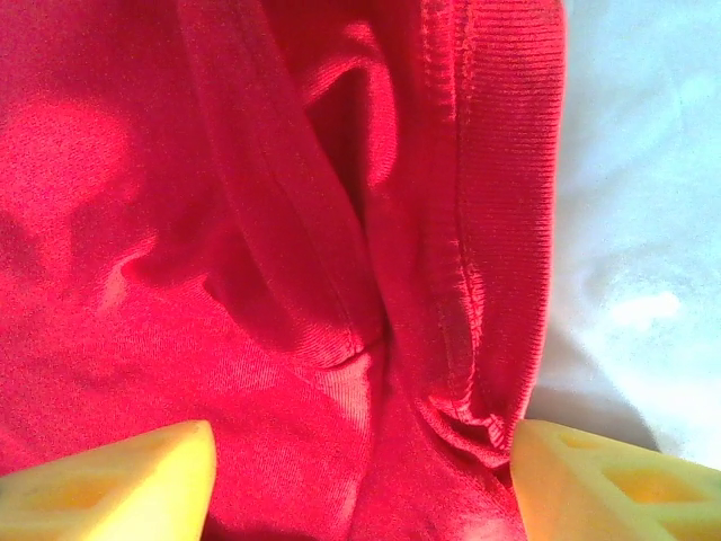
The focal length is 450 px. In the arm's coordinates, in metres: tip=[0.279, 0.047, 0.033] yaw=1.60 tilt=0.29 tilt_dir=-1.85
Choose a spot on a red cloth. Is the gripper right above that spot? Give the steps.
Red cloth: at (276, 205)
Going straight down, the gripper lands at: (382, 393)
Error right in the picture ≈ -0.025 m
Error up in the picture ≈ 0.046 m
Picture right, in the arm's axes = (cos(yaw), sin(yaw)) = (cos(1.60), sin(1.60)) = (-0.029, 1.000)
Picture up, in the arm's axes = (-sin(yaw), cos(yaw)) = (-1.000, -0.029)
Move = error right * picture right + error up * picture up = -0.025 * (-0.029, 1.000) + 0.046 * (-1.000, -0.029) = (-0.045, -0.026) m
New position = tip + move = (0.279, 0.047) + (-0.045, -0.026) = (0.234, 0.021) m
Distance to move = sqrt((-0.045)^2 + (-0.026)^2) = 0.052 m
Lined up (within 0.02 m)? 0.052 >= 0.02, so no
